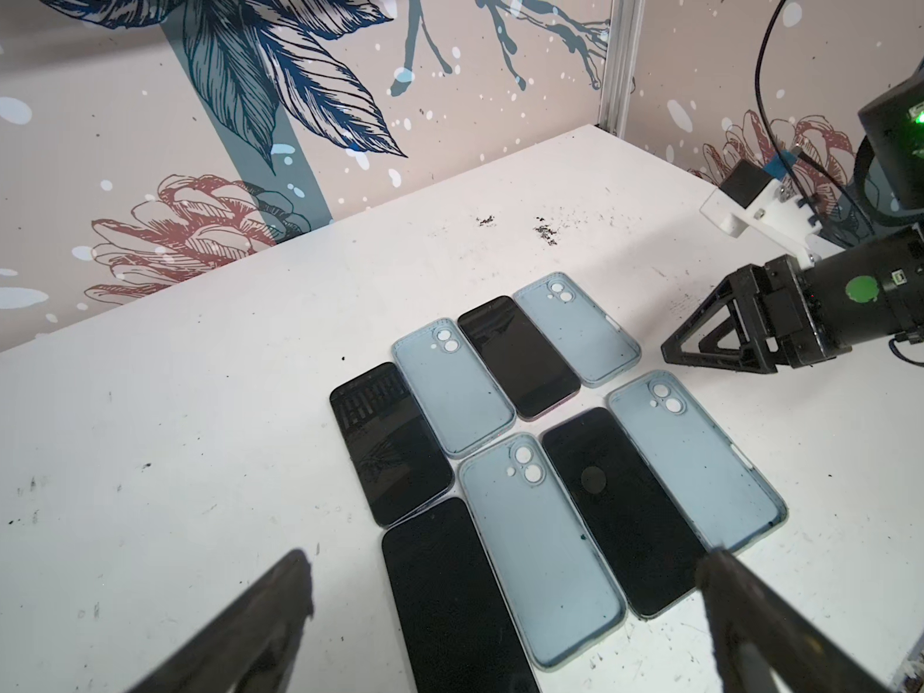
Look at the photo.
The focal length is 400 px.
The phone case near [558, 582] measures 7.4 cm across.
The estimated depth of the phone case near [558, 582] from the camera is 28.6 cm.
